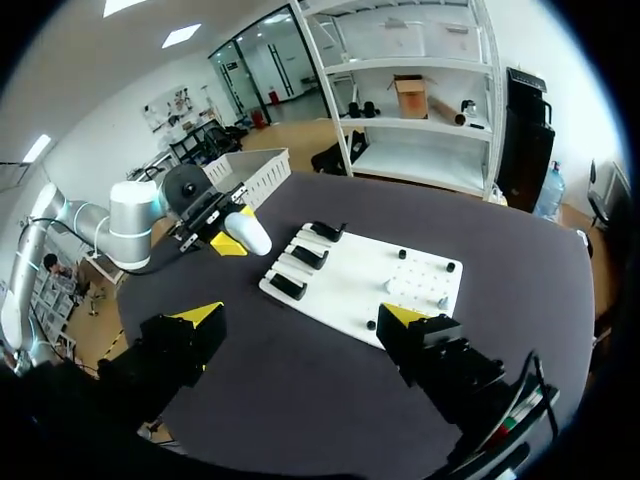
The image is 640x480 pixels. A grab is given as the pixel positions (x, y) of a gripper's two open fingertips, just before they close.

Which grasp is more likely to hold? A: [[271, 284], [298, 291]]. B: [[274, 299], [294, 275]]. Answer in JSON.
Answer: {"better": "B", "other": "finger_hits_object"}

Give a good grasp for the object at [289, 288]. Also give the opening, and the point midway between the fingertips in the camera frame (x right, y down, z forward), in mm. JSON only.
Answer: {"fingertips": [[284, 302], [300, 280]], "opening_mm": 43, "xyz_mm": [-23, 89, 315]}

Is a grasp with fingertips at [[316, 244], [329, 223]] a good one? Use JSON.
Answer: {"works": true}

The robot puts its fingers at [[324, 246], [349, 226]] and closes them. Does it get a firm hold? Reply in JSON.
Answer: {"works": true}

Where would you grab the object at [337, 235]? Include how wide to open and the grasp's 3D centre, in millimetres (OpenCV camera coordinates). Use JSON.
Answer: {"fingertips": [[324, 243], [335, 226]], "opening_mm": 41, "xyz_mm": [39, 3, 369]}

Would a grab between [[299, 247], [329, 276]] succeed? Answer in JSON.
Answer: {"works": true}

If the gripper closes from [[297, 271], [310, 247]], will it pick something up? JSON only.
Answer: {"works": true}

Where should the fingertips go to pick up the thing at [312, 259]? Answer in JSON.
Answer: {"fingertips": [[305, 272], [319, 252]]}

